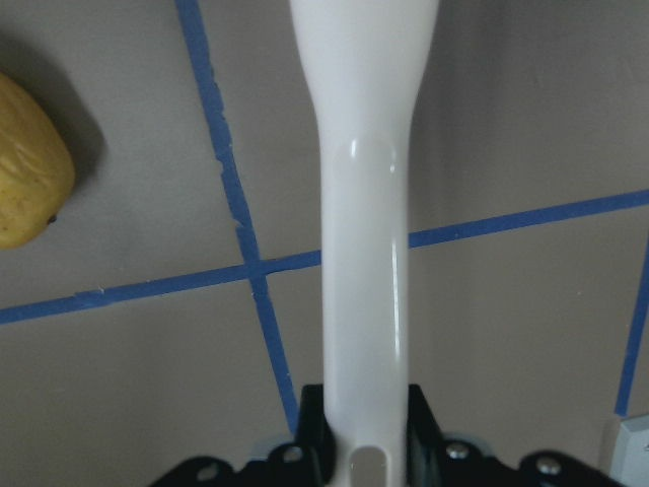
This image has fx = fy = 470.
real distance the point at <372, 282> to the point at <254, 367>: 20.5 centimeters
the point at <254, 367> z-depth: 30.3 centimeters
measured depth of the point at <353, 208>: 11.8 centimeters
